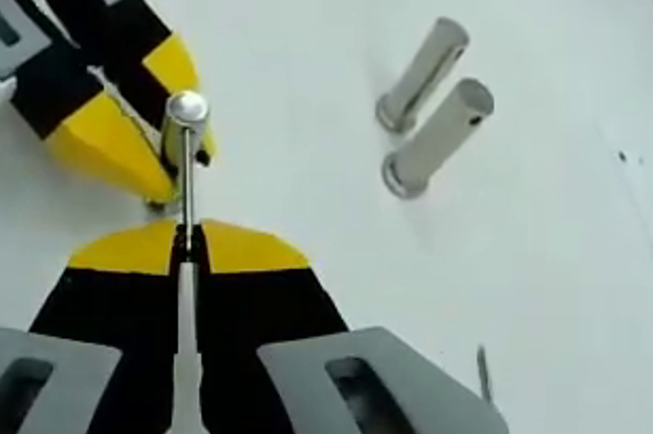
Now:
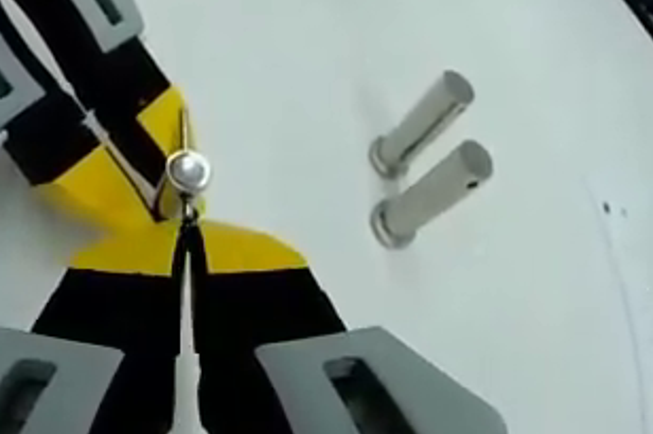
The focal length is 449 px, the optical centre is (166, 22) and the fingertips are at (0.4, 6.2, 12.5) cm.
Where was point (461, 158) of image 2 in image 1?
[461, 95]
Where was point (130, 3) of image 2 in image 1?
out of view
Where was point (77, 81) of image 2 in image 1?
[82, 35]
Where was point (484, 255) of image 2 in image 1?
[498, 201]
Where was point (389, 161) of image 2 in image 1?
[395, 116]
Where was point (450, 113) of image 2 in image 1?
[448, 58]
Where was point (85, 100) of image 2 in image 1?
[91, 51]
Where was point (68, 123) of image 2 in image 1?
[74, 69]
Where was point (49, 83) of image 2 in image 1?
[55, 34]
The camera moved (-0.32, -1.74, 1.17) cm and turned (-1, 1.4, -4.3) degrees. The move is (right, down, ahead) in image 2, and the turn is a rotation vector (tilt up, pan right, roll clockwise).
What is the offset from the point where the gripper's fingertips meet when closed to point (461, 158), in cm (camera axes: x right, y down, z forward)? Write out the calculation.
Same point in image 1: (461, 95)
Lens distortion: too large to triangulate
Depth: about 14.2 cm
Right of the camera: about 11.5 cm
Down from the camera: about 5.3 cm
Offset = (right, down, depth) - fingertips = (11.5, 5.3, 14.2) - (0.4, 6.2, 12.5) = (11.1, -0.9, 1.7) cm
Would closing now pinch that exact spot? no
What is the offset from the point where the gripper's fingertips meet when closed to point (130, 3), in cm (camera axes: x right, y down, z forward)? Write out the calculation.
Same point in image 1: out of view, so can't triangulate
Depth: about 16.1 cm
Right of the camera = (x - centre x) * depth / focal length = (130 - 166) * 16.1 / 449 = -1.3 cm
Down from the camera = (y - centre y) * depth / focal length = (3 - 22) * 16.1 / 449 = -0.7 cm
Offset = (right, down, depth) - fingertips = (-1.3, -0.7, 16.1) - (0.4, 6.2, 12.5) = (-1.7, -6.9, 3.6) cm
Would closing now pinch that exact spot? no
